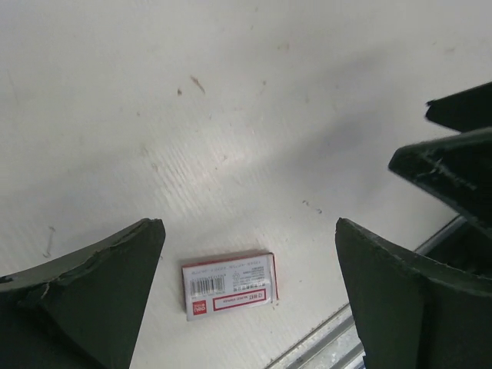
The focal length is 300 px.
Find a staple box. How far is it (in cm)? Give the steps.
Position in the image: (229, 284)
Endpoints: (184, 291), (275, 278)
Apparent size = √((275 - 184)² + (291 - 278)²) = 92 px
Physical size ≈ 7.1 cm
Depth = focal length × physical size / apparent size = 300 × 7.1 / 92 = 23.2 cm
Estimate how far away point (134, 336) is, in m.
0.118
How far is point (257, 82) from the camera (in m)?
0.253
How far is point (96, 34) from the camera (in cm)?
21.2
